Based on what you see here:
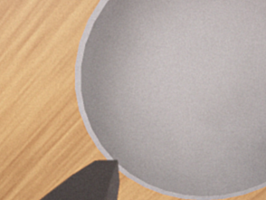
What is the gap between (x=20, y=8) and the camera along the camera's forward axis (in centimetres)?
19.5

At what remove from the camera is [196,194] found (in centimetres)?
19.3

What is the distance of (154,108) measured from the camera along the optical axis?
0.680 ft

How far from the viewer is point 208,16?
0.18m

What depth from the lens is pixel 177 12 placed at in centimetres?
18.3

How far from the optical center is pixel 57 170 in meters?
0.24

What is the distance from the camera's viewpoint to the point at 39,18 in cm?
19.7

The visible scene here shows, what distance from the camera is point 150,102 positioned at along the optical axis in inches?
8.12
